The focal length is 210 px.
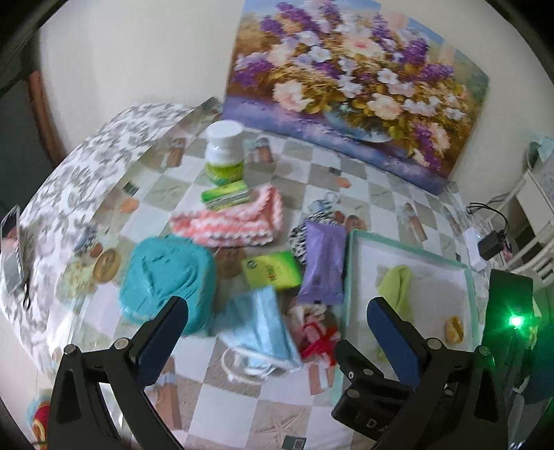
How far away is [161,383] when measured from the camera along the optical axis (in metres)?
0.169

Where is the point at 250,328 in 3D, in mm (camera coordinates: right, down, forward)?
(-24, 87, 191)

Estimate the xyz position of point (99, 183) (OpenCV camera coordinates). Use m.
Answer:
(-0.344, -0.106, 0.297)

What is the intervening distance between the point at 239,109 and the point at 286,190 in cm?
25.2

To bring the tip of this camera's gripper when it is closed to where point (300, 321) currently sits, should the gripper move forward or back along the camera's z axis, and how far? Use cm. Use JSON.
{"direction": "forward", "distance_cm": 8.2}

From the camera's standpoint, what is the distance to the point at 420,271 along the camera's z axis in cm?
30.2

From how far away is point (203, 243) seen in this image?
0.262 m

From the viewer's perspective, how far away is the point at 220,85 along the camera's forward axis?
452 millimetres

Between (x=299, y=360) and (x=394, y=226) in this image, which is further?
(x=394, y=226)

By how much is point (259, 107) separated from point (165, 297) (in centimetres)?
43.8

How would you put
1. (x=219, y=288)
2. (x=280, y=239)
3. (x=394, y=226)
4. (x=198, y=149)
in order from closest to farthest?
(x=219, y=288), (x=280, y=239), (x=394, y=226), (x=198, y=149)

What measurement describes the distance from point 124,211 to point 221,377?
0.888 feet

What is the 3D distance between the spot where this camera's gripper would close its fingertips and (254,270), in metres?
0.113

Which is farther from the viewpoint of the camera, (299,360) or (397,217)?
(397,217)

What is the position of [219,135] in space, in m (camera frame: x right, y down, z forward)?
(-0.074, -0.132, 0.245)

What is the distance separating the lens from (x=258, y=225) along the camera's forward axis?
265mm

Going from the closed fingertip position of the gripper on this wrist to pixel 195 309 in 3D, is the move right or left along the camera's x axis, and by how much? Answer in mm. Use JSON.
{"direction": "left", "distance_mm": 61}

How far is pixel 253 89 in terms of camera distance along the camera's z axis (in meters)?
0.385

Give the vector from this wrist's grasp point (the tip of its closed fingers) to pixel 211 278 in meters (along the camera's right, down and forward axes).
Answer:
(-0.053, -0.001, 0.038)

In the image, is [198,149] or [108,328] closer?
[108,328]

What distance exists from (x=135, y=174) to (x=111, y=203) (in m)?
0.068

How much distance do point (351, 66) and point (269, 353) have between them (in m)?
0.506

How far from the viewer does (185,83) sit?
1.481 ft

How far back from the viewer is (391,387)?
0.079 metres

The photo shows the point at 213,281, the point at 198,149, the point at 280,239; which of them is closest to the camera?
the point at 213,281

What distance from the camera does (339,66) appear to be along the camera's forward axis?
12.50 inches

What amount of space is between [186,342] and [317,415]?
17.2 cm
